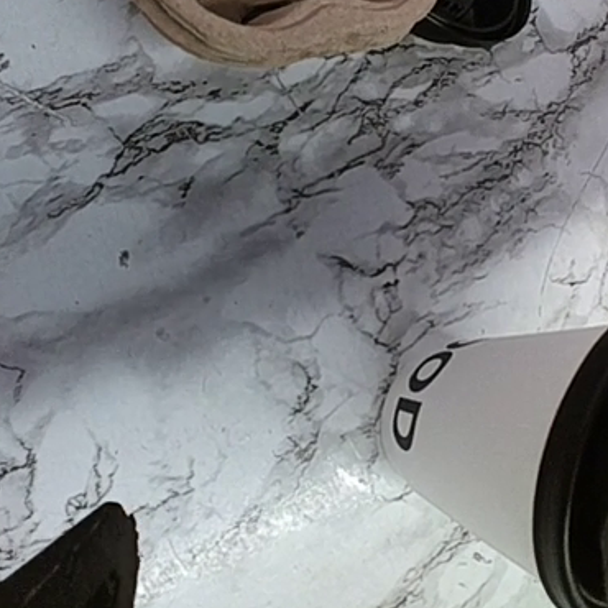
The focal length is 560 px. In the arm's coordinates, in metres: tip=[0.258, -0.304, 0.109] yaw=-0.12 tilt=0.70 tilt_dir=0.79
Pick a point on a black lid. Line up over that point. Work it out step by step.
Black lid: at (482, 7)
Where the gripper would land: (236, 432)
Error right in the image: about 0.111 m
Error up in the image: about 0.181 m
Image right, in the arm's axes = (cos(yaw), sin(yaw)) = (cos(-0.12), sin(-0.12)) = (0.993, -0.120)
Image up, in the arm's axes = (-sin(yaw), cos(yaw)) = (0.120, 0.993)
Move = error right * image right + error up * image up = 0.111 * (0.993, -0.120) + 0.181 * (0.120, 0.993) = (0.132, 0.166) m
Target = tip + move = (0.258, -0.304) + (0.132, 0.166) = (0.390, -0.138) m
Distance to move = sqrt(0.132^2 + 0.166^2) = 0.212 m
Lined up before the move (within 0.02 m)? 0.212 >= 0.02, so no
